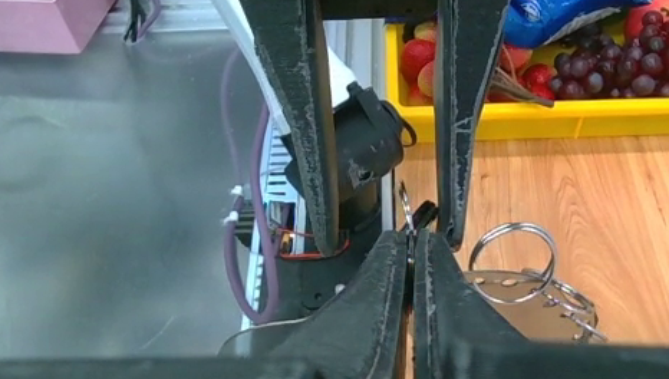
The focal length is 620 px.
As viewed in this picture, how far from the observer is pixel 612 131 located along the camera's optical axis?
0.588 metres

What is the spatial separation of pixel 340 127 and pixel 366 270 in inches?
13.80

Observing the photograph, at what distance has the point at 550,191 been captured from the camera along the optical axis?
57.4cm

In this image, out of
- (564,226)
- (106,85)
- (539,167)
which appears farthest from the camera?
(106,85)

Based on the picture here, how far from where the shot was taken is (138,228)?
60.2 cm

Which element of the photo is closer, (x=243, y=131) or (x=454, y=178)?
(x=454, y=178)

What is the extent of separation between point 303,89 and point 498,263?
0.430 m

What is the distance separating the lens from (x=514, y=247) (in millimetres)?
547

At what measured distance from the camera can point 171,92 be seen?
0.696 metres

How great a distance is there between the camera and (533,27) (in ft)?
1.887

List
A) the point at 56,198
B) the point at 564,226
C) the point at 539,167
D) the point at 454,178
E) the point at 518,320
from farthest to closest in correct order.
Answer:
the point at 56,198
the point at 539,167
the point at 564,226
the point at 518,320
the point at 454,178

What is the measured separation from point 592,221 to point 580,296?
80 mm

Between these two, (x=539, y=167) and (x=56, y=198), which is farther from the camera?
(x=56, y=198)

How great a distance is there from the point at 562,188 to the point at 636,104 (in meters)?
0.105

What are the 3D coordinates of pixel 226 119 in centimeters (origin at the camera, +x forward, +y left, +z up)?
(66.5, 11.1, 7.4)

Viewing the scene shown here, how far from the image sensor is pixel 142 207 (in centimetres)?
61.6

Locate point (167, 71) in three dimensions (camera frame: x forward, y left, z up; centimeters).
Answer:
(71.6, 18.5, 13.4)

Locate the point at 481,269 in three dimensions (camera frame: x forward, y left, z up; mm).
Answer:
(539, -132, -71)

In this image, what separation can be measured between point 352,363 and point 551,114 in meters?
0.529

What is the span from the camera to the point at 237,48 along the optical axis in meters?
0.725

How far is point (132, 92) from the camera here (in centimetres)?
70.2

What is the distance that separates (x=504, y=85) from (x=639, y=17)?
0.166 meters

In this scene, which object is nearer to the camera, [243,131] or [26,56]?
[243,131]
